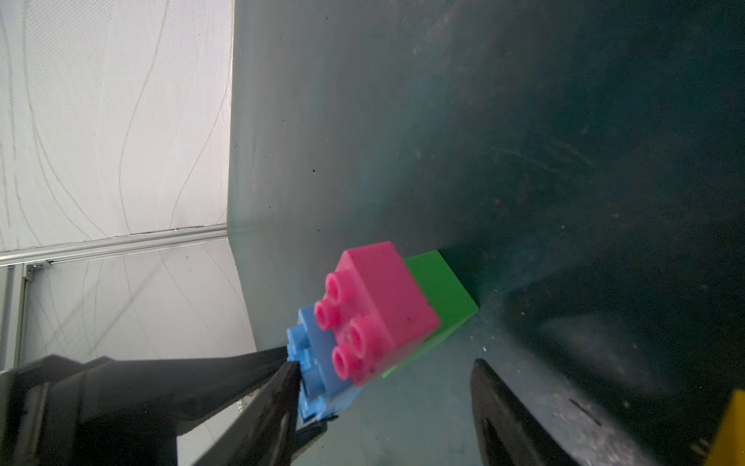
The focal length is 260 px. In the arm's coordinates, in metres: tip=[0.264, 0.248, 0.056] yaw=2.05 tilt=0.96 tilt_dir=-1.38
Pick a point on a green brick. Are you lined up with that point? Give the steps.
Green brick: pixel (448, 298)
Going straight down, the gripper lands at: (380, 377)
Error right in the picture ≈ -0.001 m
Error up in the picture ≈ 0.018 m
Picture right, in the arm's axes = (cos(yaw), sin(yaw)) = (cos(2.05), sin(2.05)) = (-0.461, 0.887)
Picture up, in the arm's axes = (-sin(yaw), cos(yaw)) = (-0.887, -0.461)
Move = error right × picture right + error up × picture up = -0.001 × (-0.461, 0.887) + 0.018 × (-0.887, -0.461) = (-0.016, -0.009) m
New position = tip + move = (0.264, 0.248) + (-0.016, -0.009) = (0.248, 0.239) m
Distance to move = √((-0.016)² + (-0.009)²) = 0.018 m
Lined up (within 0.02 m)? 0.018 < 0.02, so yes
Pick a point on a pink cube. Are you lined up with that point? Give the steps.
Pink cube: pixel (373, 306)
Going straight down, the gripper lands at: (380, 377)
Error right in the picture ≈ 0.003 m
Error up in the picture ≈ 0.030 m
Picture right, in the arm's axes = (cos(yaw), sin(yaw)) = (cos(2.05), sin(2.05)) = (-0.461, 0.887)
Picture up, in the arm's axes = (-sin(yaw), cos(yaw)) = (-0.887, -0.461)
Move = error right × picture right + error up × picture up = 0.003 × (-0.461, 0.887) + 0.030 × (-0.887, -0.461) = (-0.028, -0.011) m
New position = tip + move = (0.264, 0.248) + (-0.028, -0.011) = (0.236, 0.237) m
Distance to move = √((-0.028)² + (-0.011)²) = 0.030 m
Lined up (within 0.02 m)? 0.030 ≥ 0.02, so no
